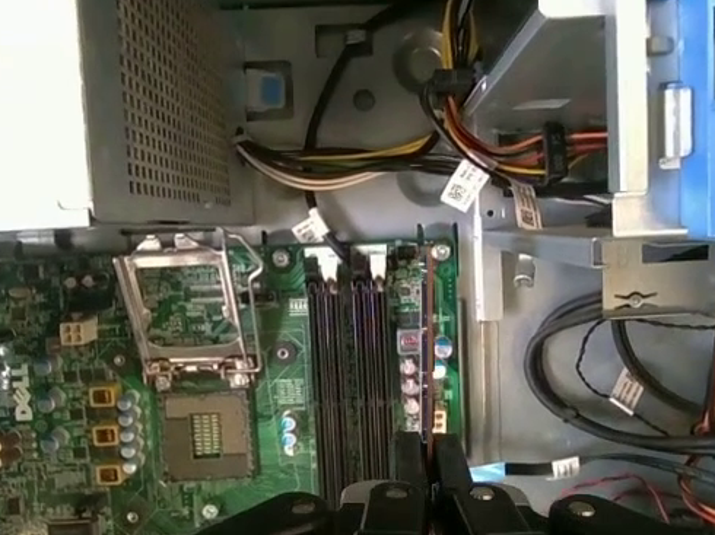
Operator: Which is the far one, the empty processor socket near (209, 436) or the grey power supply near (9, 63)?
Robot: empty processor socket
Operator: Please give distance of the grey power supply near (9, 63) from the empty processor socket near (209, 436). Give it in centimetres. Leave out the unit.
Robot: 19.3
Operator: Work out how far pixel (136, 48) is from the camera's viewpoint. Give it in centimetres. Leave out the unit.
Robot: 14.6
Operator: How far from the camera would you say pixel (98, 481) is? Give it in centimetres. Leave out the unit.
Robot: 26.7
